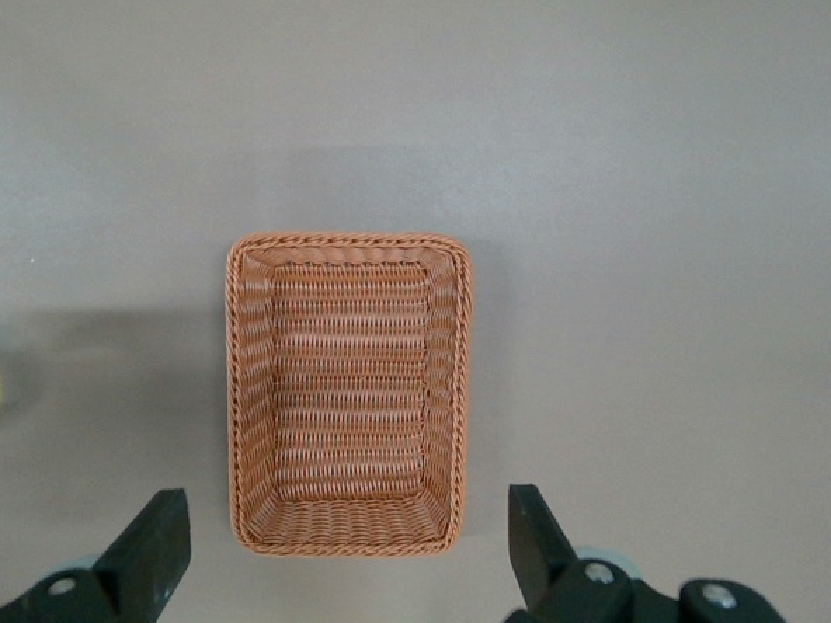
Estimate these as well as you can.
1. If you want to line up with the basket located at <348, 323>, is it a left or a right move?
left
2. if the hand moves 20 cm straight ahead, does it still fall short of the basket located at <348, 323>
yes
